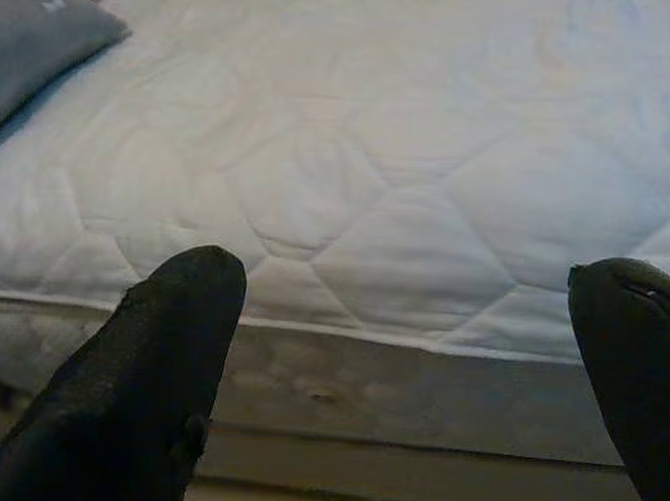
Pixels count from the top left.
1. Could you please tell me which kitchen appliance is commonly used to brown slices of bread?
A toaster.
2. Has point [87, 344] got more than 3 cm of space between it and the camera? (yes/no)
yes
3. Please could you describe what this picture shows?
Two dark gripper fingers reach toward the edge of a white quilted mattress, with part of a grey cushion-like item visible in the top left corner.
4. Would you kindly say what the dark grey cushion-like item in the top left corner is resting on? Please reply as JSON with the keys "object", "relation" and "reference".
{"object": "dark grey cushion-like item", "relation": "on", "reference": "white quilted mattress"}
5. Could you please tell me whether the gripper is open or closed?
It is open.
